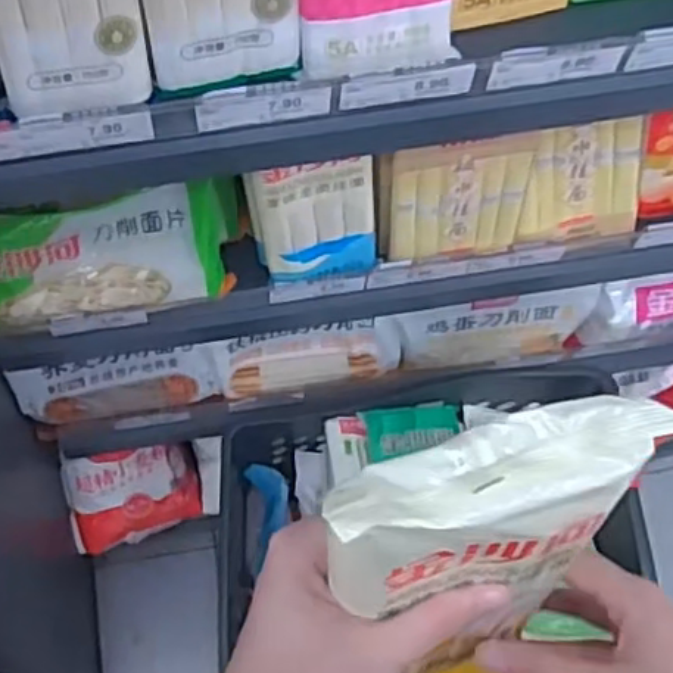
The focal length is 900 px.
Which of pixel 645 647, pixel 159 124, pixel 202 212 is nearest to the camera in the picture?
pixel 645 647

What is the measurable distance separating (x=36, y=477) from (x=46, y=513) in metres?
0.078

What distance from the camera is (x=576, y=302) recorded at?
3.792 ft

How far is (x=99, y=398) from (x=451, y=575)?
848 millimetres

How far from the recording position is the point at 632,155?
0.930 metres

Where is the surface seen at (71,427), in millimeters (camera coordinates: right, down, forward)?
(-361, 123, 1186)

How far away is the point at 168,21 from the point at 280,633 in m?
0.447

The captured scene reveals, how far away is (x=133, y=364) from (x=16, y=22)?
57.8 cm

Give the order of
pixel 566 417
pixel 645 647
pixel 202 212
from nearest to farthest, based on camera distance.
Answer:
1. pixel 566 417
2. pixel 645 647
3. pixel 202 212

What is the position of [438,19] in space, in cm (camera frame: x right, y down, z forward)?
(7.4, -23.9, 67.7)

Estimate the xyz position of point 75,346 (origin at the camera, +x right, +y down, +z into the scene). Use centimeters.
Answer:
(-32.4, 1.2, 108.0)

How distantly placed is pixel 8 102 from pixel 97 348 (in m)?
0.474

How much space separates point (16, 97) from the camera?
648 mm

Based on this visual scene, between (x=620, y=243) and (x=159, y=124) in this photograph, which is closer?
(x=159, y=124)

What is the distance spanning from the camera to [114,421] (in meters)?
1.186

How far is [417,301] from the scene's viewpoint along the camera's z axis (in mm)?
1108

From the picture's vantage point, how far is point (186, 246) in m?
0.883

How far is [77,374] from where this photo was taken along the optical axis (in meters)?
1.106

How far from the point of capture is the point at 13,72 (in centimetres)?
62.9

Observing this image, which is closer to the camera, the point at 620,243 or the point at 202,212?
the point at 202,212

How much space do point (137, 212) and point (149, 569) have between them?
911 millimetres

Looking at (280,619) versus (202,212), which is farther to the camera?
(202,212)

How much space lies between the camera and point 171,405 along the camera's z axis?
1.164 metres
